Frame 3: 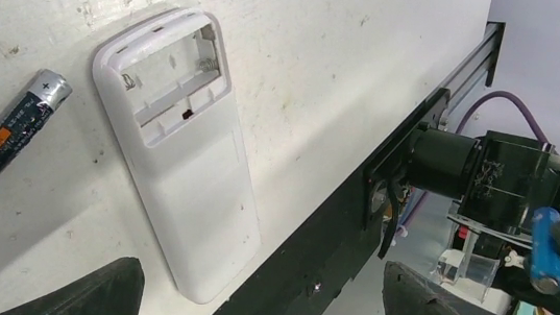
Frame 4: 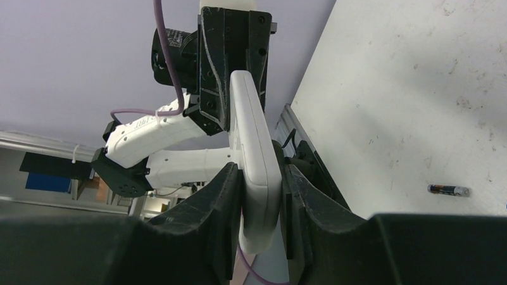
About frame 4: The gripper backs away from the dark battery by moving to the left.
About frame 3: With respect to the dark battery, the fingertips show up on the right side of the frame.
